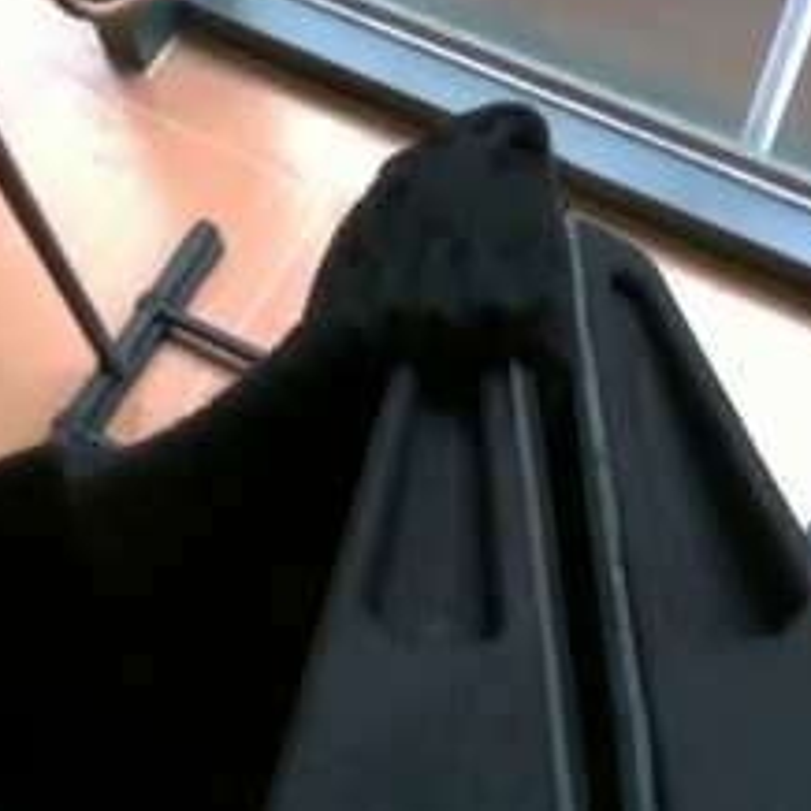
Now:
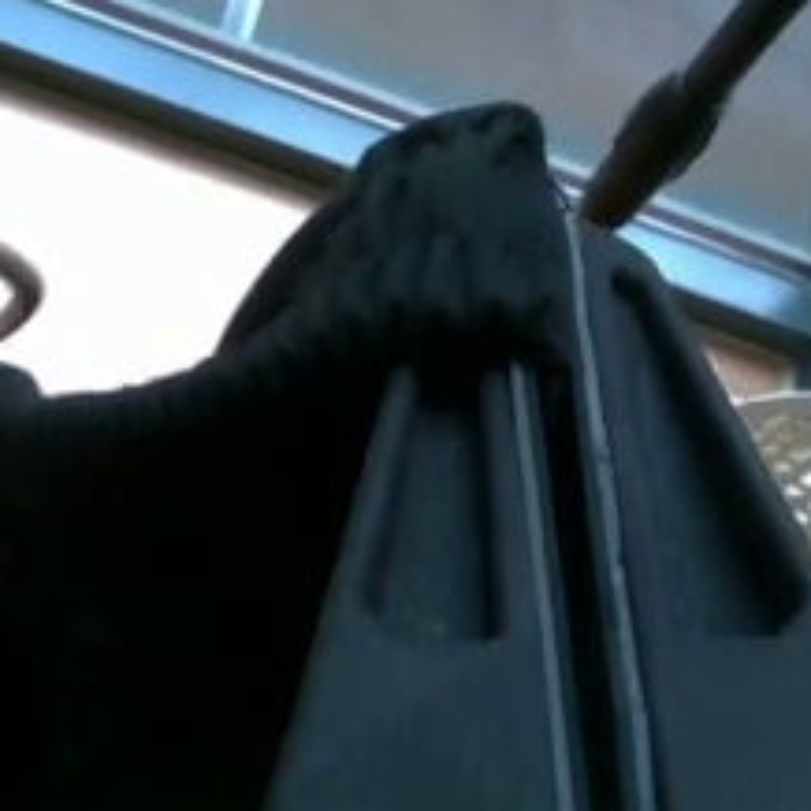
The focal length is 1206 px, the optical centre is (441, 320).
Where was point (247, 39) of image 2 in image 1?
[765, 151]
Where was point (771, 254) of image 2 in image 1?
out of view
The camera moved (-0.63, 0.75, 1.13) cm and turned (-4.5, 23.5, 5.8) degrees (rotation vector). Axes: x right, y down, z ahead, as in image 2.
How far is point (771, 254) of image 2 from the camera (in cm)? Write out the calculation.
Match in image 1: out of view, so can't triangulate
Depth ≈ 149.2 cm
